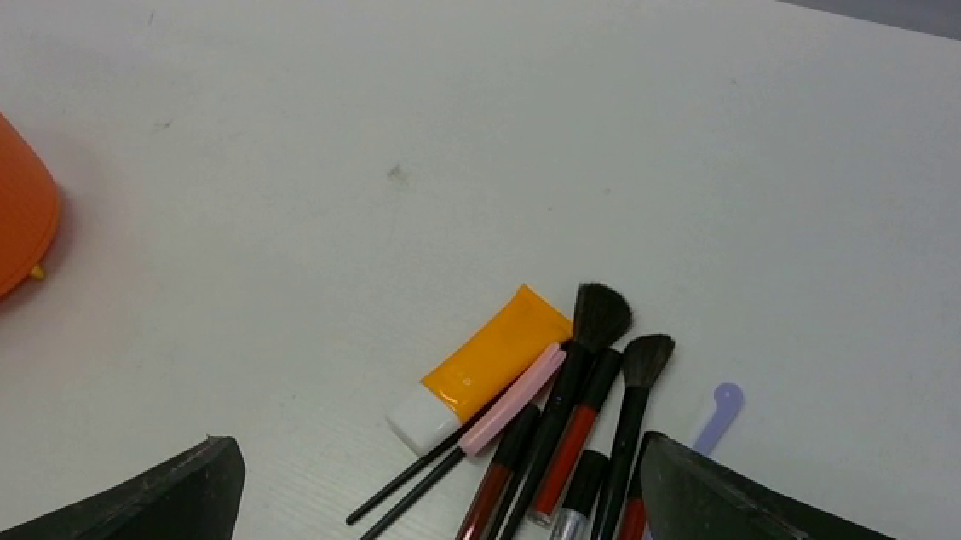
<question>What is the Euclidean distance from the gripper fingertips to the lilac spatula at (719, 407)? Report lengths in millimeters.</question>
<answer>About 257 mm straight-line.</answer>
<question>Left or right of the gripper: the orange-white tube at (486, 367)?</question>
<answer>My answer: right.</answer>
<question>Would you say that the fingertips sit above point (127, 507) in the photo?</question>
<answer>Yes.</answer>
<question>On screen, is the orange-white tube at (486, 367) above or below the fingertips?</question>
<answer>In the shot, the orange-white tube at (486, 367) is above the fingertips.</answer>
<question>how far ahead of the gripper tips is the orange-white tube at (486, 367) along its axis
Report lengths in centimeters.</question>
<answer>Still 15.6 cm.</answer>
